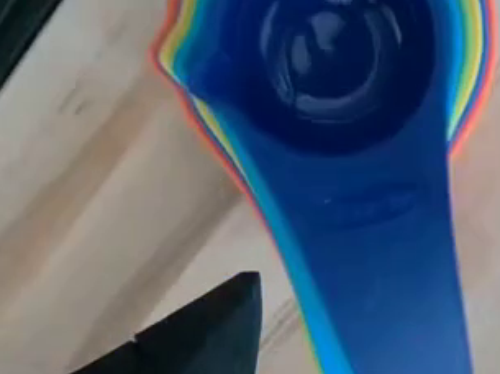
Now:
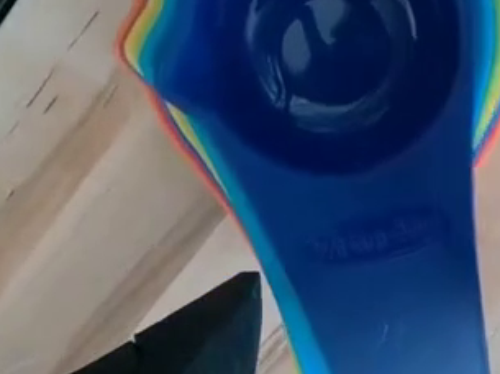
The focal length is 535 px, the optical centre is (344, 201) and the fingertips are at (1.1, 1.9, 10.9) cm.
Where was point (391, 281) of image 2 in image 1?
[381, 245]
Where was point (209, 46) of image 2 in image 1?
[231, 52]
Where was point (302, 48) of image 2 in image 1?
[304, 55]
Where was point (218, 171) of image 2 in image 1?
[237, 155]
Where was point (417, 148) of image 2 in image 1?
[397, 137]
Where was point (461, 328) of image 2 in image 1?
[440, 287]
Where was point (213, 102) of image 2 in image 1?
[235, 98]
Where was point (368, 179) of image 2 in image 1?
[359, 161]
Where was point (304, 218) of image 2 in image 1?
[307, 192]
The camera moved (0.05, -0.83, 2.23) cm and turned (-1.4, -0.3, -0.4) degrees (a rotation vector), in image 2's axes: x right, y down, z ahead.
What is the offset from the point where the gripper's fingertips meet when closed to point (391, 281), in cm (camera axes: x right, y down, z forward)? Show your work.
Same point in image 1: (381, 245)
Lens distortion: small
With the camera's turn undone = (381, 245) rotated by (1.4, 0.3, 0.4) degrees = (383, 232)
Shift in y = 232 - 281 = -49 px
Pixels from centre = 232 - 201 = 31 px
Depth = (focal length * move down - pixels from centre * move ahead) / shift = (535 * (-0.83) - 31 * 2.23) / (-49) = (-444.05 - 69.13) / (-49) = -513.18 / (-49) = 10.5 cm
Right of the camera = (x - centre x) * depth / focal length = (391 - 344) * 10.5 / 535 = 0.9 cm
Down from the camera = (y - centre y) * depth / focal length = (281 - 201) * 10.5 / 535 = 1.6 cm
From the fingertips = (right, down, depth) - fingertips = (0.9, 1.6, 10.5) - (1.1, 1.9, 10.9) = (-0.2, -0.3, -0.4) cm
Between the fingers? yes
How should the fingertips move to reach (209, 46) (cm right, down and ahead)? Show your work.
Same point in image 1: (231, 52)
Lens distortion: small
With the camera's turn undone = (231, 52) rotated by (1.4, 0.3, 0.4) degrees = (234, 37)
Shift in x = 234 - 209 = 25 px
Pixels from centre = 234 - 344 = -110 px
Depth = (focal length * move right - pixels from centre * move ahead) / shift = (535 * 0.05 - (-110) * 2.23) / 25 = (26.75 - (-245.3)) / 25 = 272.05 / 25 = 10.9 cm
Right of the camera = (x - centre x) * depth / focal length = (209 - 344) * 10.9 / 535 = -2.8 cm
Down from the camera = (y - centre y) * depth / focal length = (46 - 201) * 10.9 / 535 = -3.2 cm
From the fingertips = (right, down, depth) - fingertips = (-2.8, -3.2, 10.9) - (1.1, 1.9, 10.9) = (-3.9, -5.1, 0.0) cm
Between the fingers? no
